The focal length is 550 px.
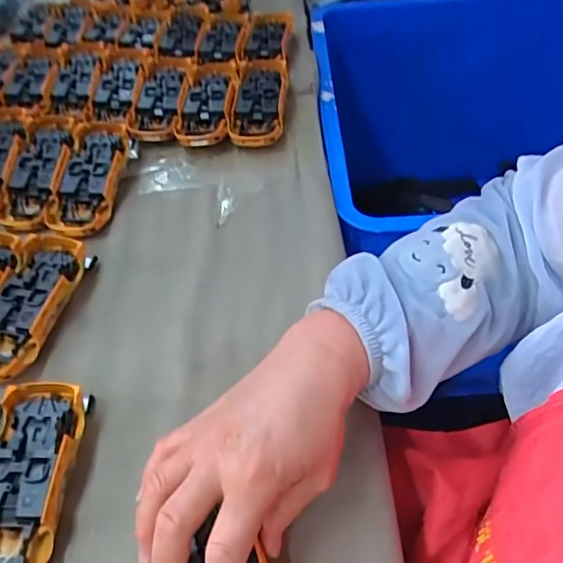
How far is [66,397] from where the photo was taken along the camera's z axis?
379 mm

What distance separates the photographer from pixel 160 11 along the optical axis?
0.775 m

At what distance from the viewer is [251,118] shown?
0.576m

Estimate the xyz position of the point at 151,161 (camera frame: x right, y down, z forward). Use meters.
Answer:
(-0.136, -0.126, 0.572)

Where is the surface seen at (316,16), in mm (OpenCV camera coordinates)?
(50, -377, 777)

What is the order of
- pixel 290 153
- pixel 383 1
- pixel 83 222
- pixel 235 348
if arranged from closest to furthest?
pixel 235 348, pixel 83 222, pixel 290 153, pixel 383 1

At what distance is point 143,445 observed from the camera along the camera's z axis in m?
0.376

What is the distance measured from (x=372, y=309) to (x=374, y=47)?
621mm

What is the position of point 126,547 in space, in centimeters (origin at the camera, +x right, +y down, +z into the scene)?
(-9.3, 16.1, 32.9)

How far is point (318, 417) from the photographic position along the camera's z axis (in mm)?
294

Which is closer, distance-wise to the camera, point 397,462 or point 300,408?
point 300,408

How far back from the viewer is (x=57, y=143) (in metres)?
0.549

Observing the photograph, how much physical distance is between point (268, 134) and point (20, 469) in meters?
0.373

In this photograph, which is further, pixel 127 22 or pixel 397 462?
pixel 127 22

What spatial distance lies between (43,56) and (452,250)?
564 millimetres

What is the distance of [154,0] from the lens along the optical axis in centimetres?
77.9

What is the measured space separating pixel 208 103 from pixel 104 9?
11.97 inches

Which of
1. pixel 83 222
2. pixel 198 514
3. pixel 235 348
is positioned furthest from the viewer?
pixel 83 222

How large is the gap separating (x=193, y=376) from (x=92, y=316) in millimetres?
106

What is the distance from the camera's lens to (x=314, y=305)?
351mm

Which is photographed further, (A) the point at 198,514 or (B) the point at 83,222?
(B) the point at 83,222

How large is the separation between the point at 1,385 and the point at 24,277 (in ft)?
0.293

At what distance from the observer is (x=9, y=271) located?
441 millimetres
